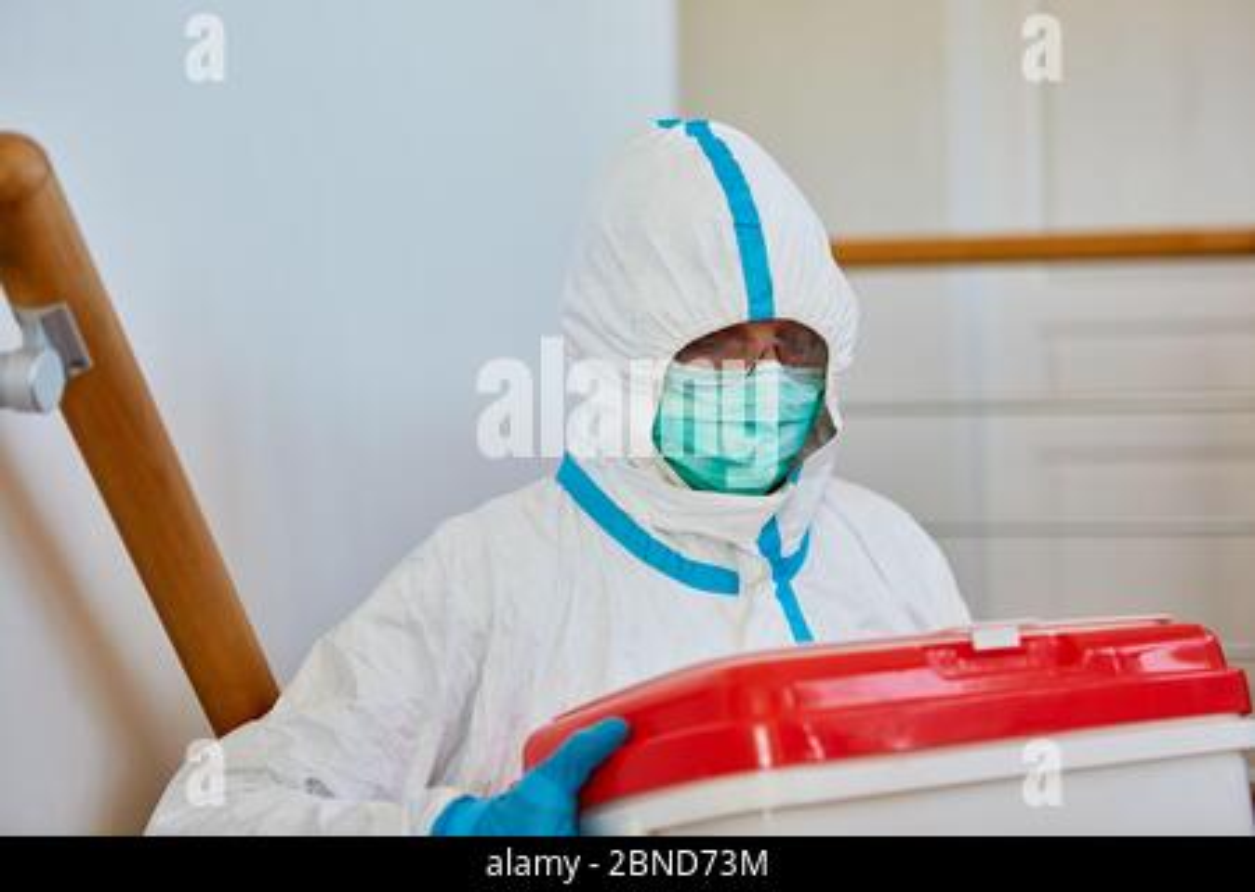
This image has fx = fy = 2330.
How wide is the blue tape on hood, for grasping purposes?

About 0.02 meters

Depth-wise, the teal surgical mask or the blue latex glove: which comes first?

The blue latex glove

